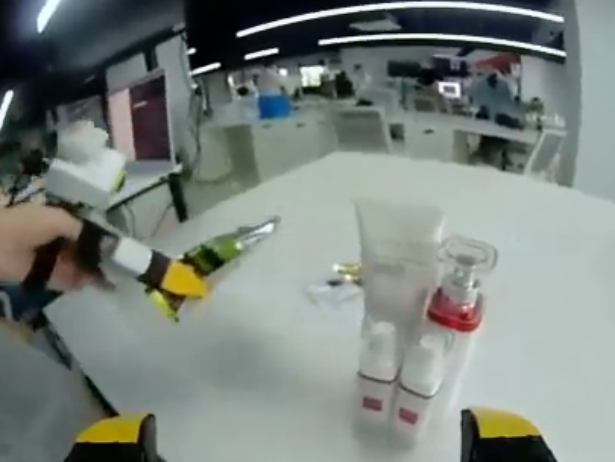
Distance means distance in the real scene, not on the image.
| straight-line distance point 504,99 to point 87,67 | 463.9cm |
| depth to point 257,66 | 488.8cm |
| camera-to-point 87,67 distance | 64.1cm |
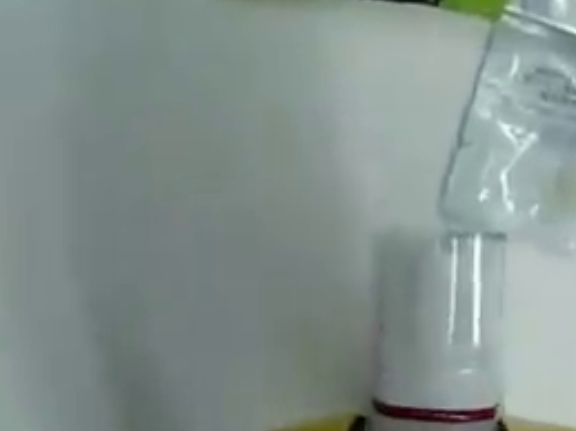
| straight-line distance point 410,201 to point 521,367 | 5.5cm |
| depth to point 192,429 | 14.1cm |
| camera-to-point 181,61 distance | 14.4cm |
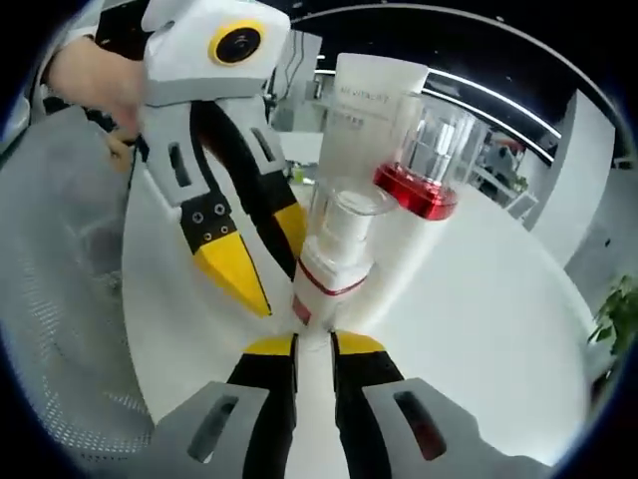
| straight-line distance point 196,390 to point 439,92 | 574.7cm |
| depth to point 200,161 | 9.0cm |
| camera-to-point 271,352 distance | 8.5cm |
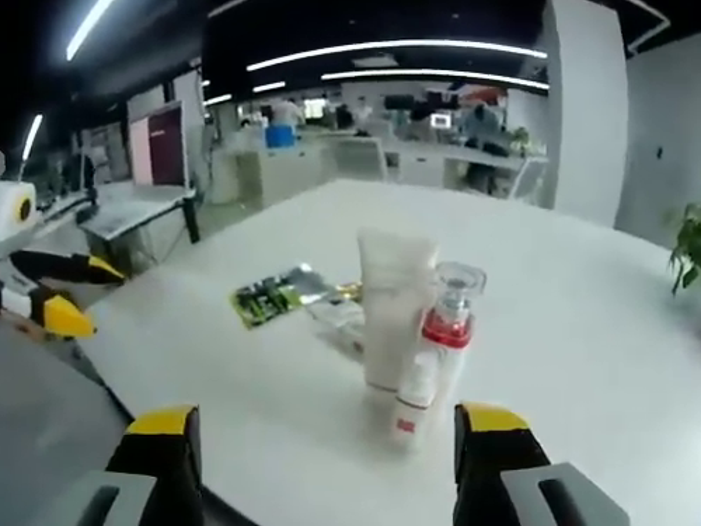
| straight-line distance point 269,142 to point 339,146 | 125.5cm |
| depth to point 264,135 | 304.0cm |
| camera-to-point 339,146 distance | 214.1cm |
